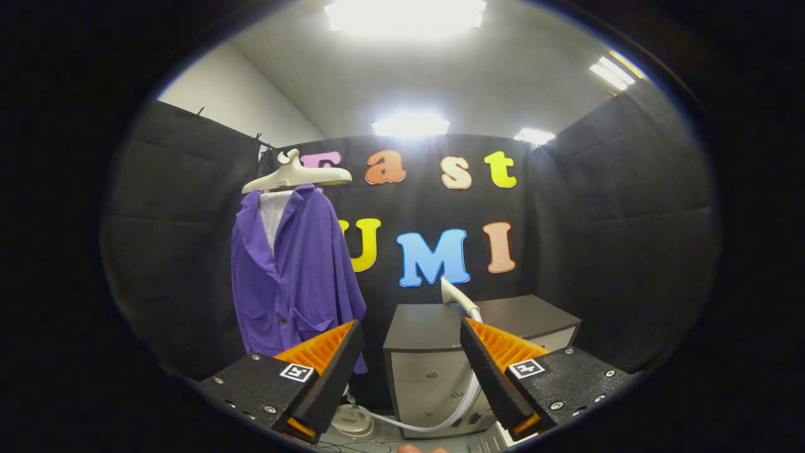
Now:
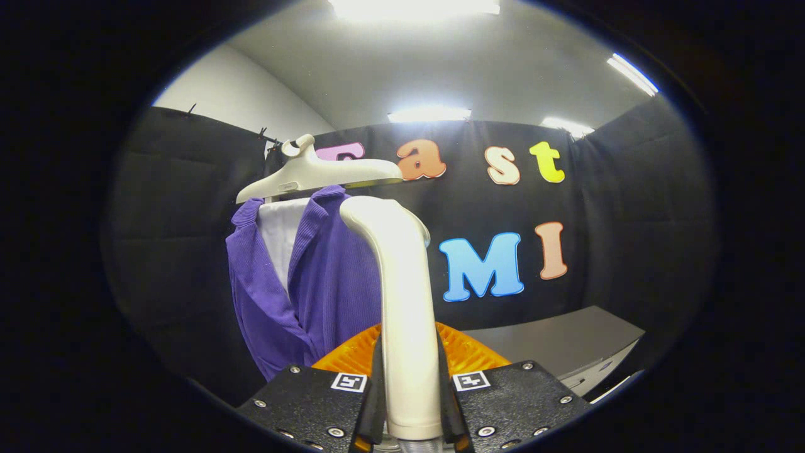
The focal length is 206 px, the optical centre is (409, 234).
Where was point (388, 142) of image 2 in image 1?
[361, 152]
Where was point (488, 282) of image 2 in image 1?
[438, 271]
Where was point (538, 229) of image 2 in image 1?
[486, 228]
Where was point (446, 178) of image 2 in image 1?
[405, 183]
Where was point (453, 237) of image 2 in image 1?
[408, 231]
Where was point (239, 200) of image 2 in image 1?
[244, 191]
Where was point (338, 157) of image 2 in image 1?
[319, 163]
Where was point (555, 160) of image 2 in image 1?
[508, 167]
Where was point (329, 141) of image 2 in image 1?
[313, 149]
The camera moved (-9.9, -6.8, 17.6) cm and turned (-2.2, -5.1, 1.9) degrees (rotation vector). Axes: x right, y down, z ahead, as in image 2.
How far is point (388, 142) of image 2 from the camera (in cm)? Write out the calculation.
In image 1: (361, 152)
Lens distortion: too large to triangulate
Depth ~ 91.6 cm
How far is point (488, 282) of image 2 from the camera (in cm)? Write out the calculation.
In image 1: (438, 271)
Lens distortion: too large to triangulate
Depth ~ 80.6 cm
